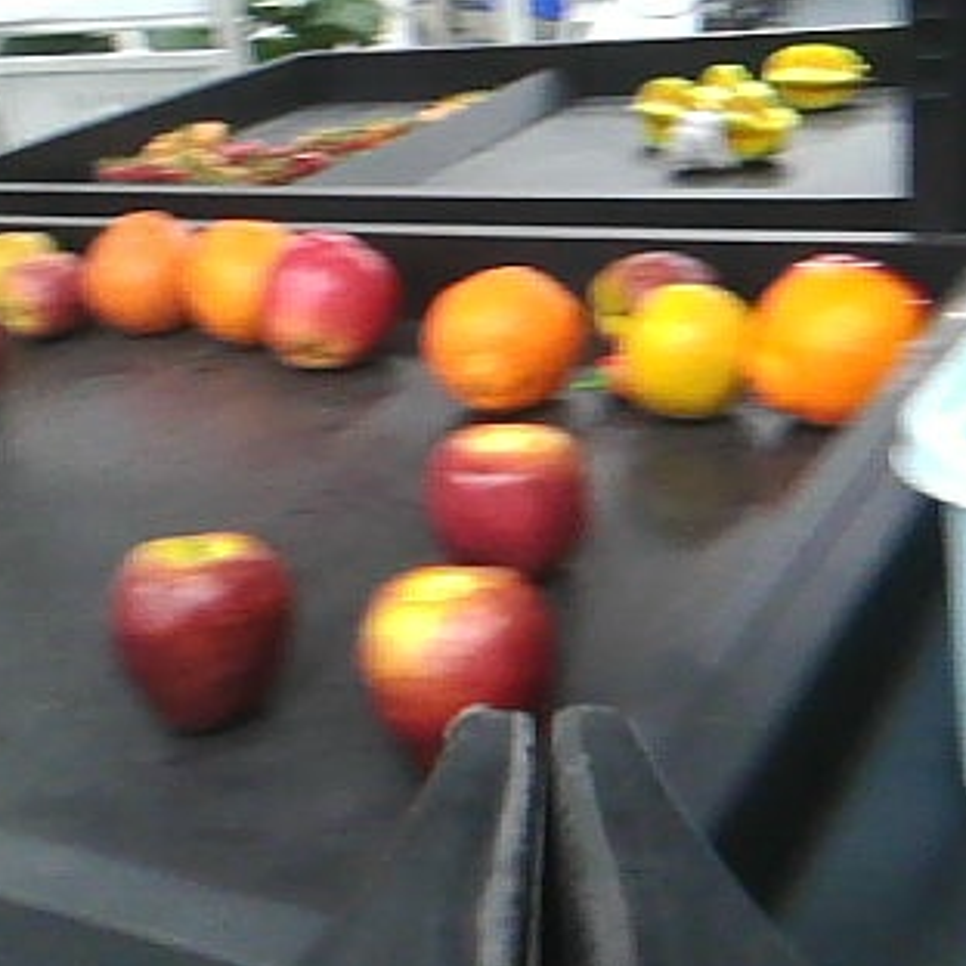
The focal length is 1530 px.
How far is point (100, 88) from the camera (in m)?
2.33
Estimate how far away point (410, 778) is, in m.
0.62
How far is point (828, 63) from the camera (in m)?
1.73
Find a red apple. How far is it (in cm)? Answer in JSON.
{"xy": [196, 599], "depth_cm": 63.1}
